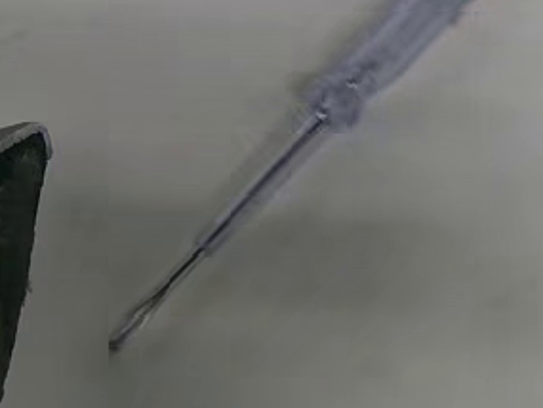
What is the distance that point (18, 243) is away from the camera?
0.089 metres

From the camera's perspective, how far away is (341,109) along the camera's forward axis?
162 mm

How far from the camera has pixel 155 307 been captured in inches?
5.86

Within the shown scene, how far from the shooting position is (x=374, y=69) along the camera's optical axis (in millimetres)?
168

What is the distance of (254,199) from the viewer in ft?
0.532

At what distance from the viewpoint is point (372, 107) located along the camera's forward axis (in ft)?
0.557

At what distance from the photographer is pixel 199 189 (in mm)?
163

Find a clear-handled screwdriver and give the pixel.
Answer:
(385, 56)

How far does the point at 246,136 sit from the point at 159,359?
0.053 metres

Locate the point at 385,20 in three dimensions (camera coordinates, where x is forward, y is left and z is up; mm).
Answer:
(175, -27, 43)

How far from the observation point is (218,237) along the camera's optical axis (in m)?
0.158

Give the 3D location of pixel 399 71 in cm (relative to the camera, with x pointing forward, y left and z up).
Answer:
(17.0, -2.9, 3.0)
